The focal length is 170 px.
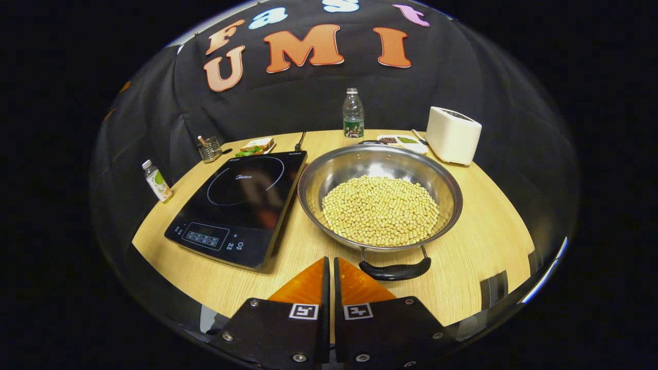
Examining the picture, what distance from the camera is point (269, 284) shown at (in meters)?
0.166

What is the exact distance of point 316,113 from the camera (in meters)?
0.668

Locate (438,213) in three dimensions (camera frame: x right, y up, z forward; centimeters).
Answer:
(16.9, -4.3, 21.3)

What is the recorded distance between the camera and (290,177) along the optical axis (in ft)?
0.951

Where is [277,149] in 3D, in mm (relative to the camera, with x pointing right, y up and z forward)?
(-182, 155, 538)

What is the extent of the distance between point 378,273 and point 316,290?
7.0cm

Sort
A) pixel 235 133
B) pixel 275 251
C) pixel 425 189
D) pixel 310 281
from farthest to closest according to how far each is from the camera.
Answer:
pixel 235 133
pixel 425 189
pixel 275 251
pixel 310 281

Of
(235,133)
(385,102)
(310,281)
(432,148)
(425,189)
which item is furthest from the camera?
(235,133)

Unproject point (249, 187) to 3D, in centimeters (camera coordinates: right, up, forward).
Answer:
(-14.2, 0.4, 26.9)

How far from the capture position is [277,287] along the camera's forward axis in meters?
0.163

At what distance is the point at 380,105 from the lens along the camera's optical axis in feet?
2.035

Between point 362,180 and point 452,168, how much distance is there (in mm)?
275

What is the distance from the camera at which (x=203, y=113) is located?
0.632 meters

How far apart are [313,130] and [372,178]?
0.537 meters

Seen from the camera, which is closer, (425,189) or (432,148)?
(425,189)

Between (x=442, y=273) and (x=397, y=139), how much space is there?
48.7 cm

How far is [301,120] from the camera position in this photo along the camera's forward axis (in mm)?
696

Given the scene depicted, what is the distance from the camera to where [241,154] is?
43.7cm

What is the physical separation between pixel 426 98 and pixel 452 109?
0.492 ft

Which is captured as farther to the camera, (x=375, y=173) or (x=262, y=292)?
(x=375, y=173)

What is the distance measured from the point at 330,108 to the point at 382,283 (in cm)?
72.8

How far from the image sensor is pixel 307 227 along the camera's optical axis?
0.247 metres

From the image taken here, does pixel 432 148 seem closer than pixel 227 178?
No
